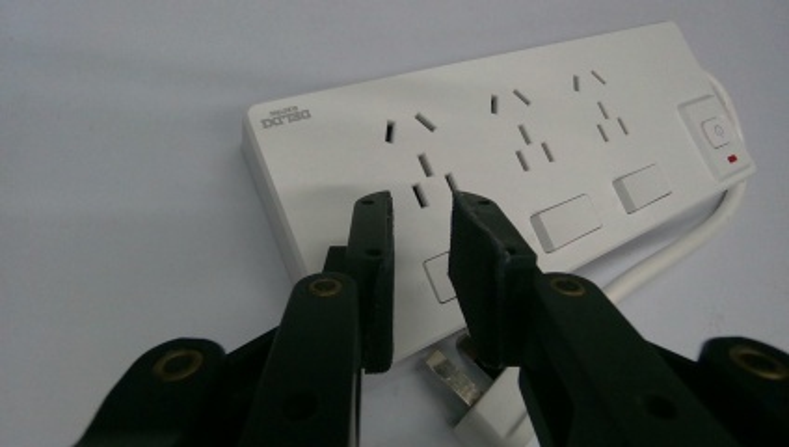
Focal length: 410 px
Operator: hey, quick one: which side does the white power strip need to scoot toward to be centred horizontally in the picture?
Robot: left
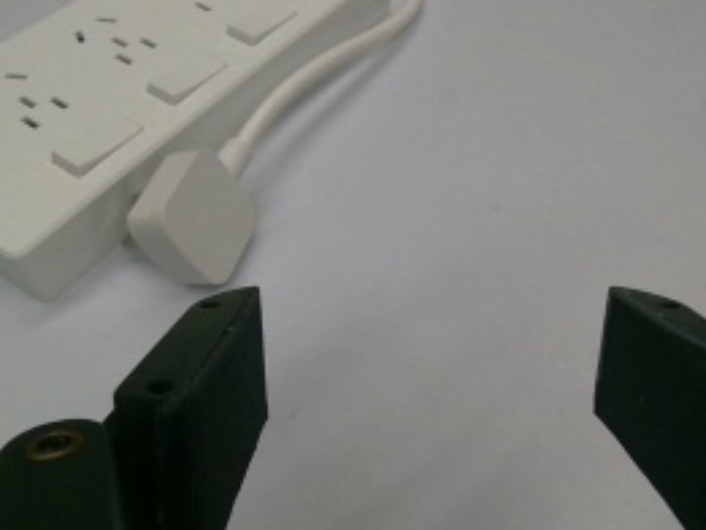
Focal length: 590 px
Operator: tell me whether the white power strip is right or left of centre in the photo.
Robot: left
